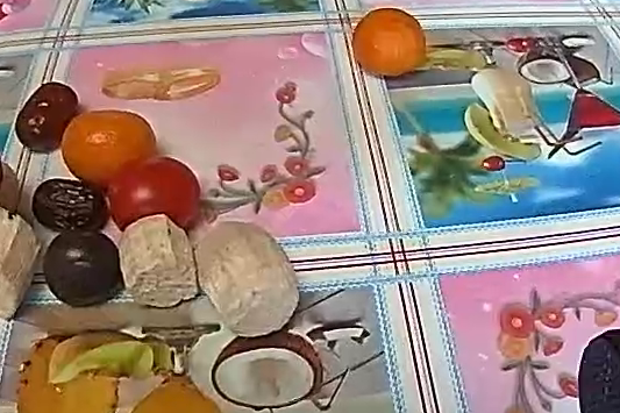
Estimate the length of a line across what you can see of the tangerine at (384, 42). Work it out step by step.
Real size ~ 3.3 cm
Opposite edges: (351, 42), (427, 42)
Size in pixels = 427 - 351 = 76 px
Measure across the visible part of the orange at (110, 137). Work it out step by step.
Real size ~ 3.4 cm
Opposite edges: (66, 165), (142, 117)
Size in pixels = sqrt((142 - 66)**2 + (165 - 117)**2) = 90 px
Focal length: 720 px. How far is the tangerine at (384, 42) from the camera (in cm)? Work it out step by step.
Depth = focal length * real size / size in pixels = 720 * 3.3 / 76 = 31.3 cm
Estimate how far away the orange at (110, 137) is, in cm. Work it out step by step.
Depth = focal length * real size / size in pixels = 720 * 3.4 / 90 = 27.2 cm
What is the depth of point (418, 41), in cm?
30.8
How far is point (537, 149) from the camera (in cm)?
28.1
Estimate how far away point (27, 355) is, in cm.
21.4
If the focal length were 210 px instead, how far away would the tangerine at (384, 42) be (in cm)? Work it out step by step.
Depth = focal length * real size / size in pixels = 210 * 3.3 / 76 = 9.1 cm
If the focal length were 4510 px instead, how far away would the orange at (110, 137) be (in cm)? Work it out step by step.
Depth = focal length * real size / size in pixels = 4510 * 3.4 / 90 = 170.4 cm
